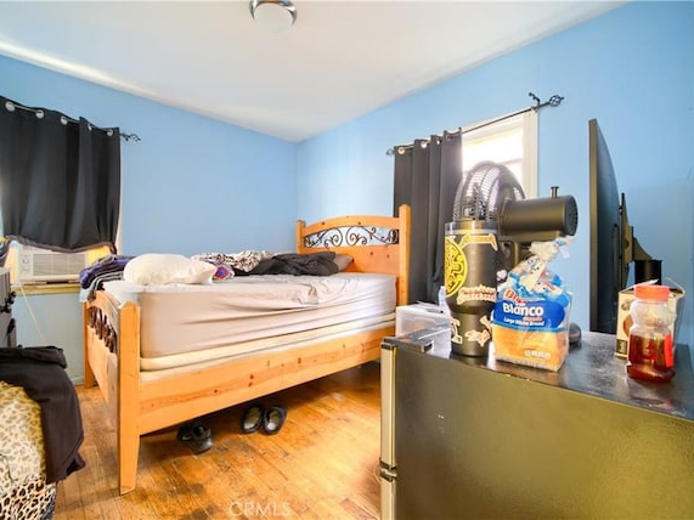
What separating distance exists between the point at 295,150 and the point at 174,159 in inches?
58.0

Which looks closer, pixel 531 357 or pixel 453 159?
pixel 531 357

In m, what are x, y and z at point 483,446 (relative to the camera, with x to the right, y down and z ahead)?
(0.24, 0.34, 0.58)

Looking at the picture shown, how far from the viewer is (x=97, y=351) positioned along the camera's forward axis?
1882 millimetres

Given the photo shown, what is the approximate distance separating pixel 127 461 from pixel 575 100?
2984mm

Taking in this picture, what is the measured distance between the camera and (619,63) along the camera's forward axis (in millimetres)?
1813

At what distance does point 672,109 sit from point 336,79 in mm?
2129

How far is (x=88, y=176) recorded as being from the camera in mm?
2498

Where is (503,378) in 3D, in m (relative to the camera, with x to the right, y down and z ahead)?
(0.27, 0.21, 0.56)

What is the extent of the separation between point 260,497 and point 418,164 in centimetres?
243

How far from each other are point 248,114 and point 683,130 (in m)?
3.23

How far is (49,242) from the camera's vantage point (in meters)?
2.37

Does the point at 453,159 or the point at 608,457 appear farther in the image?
the point at 453,159

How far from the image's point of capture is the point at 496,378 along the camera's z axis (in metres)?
0.57

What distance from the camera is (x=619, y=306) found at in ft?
2.29

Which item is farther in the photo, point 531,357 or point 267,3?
point 267,3

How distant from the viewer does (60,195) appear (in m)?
2.42

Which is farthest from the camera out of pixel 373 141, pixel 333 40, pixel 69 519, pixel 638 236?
pixel 373 141

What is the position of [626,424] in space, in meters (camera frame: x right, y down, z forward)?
(0.39, 0.23, 0.45)

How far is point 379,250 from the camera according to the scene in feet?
9.19

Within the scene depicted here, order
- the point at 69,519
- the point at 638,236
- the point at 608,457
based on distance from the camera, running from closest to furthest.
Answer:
the point at 608,457 → the point at 69,519 → the point at 638,236

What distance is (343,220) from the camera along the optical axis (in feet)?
10.1

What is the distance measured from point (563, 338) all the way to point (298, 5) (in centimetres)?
213
